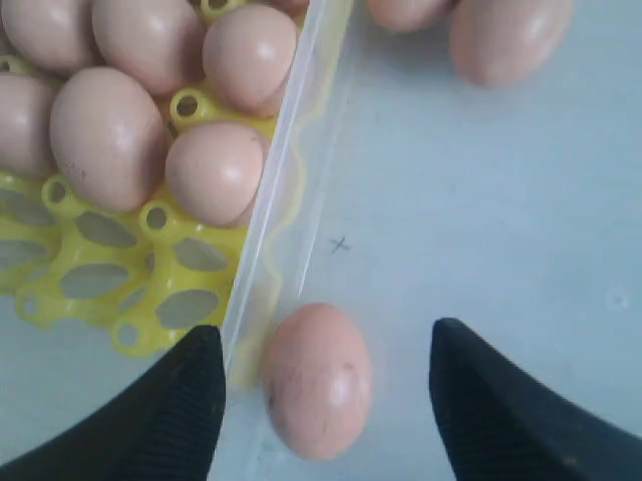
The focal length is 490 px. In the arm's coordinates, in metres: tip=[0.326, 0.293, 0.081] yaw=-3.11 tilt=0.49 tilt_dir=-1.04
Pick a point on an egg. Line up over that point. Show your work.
Egg: pixel (319, 381)
Where the gripper would land: (374, 313)
Error right in the picture ≈ -0.015 m
Error up in the picture ≈ -0.021 m
Picture right, in the arm's axes = (cos(yaw), sin(yaw)) = (cos(-3.11), sin(-3.11)) = (-1.000, -0.032)
Picture up, in the arm's axes = (-sin(yaw), cos(yaw)) = (0.032, -1.000)
Move = error right × picture right + error up × picture up = -0.015 × (-1.000, -0.032) + (-0.021) × (0.032, -1.000) = (0.014, 0.021) m
Target = tip + move = (0.326, 0.293) + (0.014, 0.021) = (0.340, 0.314) m
Distance to move = √(0.014² + 0.021²) = 0.025 m
Already lined up (within 0.02 m)? 0.025 ≥ 0.02, so no
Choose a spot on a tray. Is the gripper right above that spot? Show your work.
Tray: pixel (60, 291)
Where the gripper would land: (374, 313)
Error right in the picture ≈ -0.129 m
Error up in the picture ≈ 0.008 m
Picture right, in the arm's axes = (cos(yaw), sin(yaw)) = (cos(-3.11), sin(-3.11)) = (-1.000, -0.032)
Picture up, in the arm's axes = (-sin(yaw), cos(yaw)) = (0.032, -1.000)
Move = error right × picture right + error up × picture up = -0.129 × (-1.000, -0.032) + 0.008 × (0.032, -1.000) = (0.129, -0.004) m
Target = tip + move = (0.326, 0.293) + (0.129, -0.004) = (0.455, 0.289) m
Distance to move = √(0.129² + (-0.004)²) = 0.129 m
Lined up (within 0.02 m)? 0.129 ≥ 0.02, so no
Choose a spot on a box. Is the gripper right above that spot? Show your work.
Box: pixel (292, 150)
Where the gripper would land: (374, 313)
Error right in the picture ≈ -0.028 m
Error up in the picture ≈ 0.066 m
Picture right, in the arm's axes = (cos(yaw), sin(yaw)) = (cos(-3.11), sin(-3.11)) = (-1.000, -0.032)
Picture up, in the arm's axes = (-sin(yaw), cos(yaw)) = (0.032, -1.000)
Move = error right × picture right + error up × picture up = -0.028 × (-1.000, -0.032) + 0.066 × (0.032, -1.000) = (0.030, -0.065) m
Target = tip + move = (0.326, 0.293) + (0.030, -0.065) = (0.356, 0.228) m
Distance to move = √(0.030² + (-0.065)²) = 0.072 m
Lined up (within 0.02 m)? 0.072 ≥ 0.02, so no
